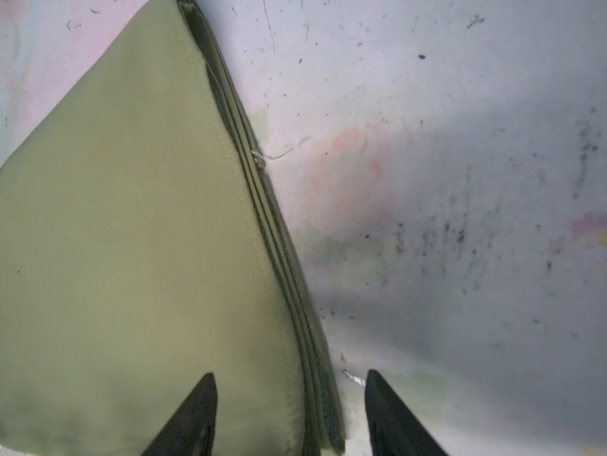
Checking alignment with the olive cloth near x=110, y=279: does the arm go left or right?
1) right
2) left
2
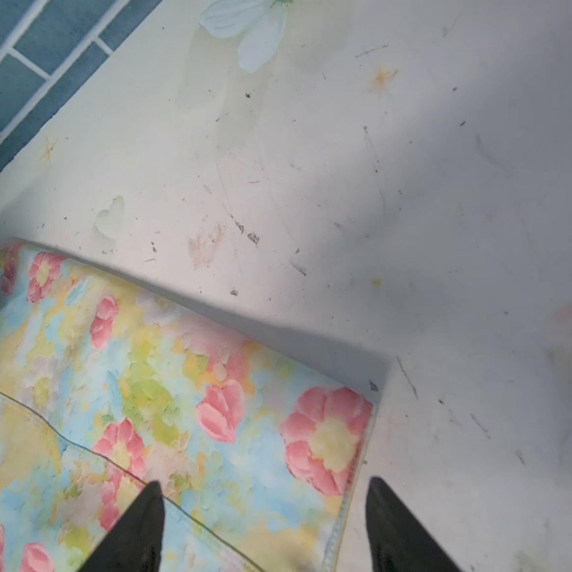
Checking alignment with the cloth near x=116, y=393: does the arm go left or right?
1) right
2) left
2
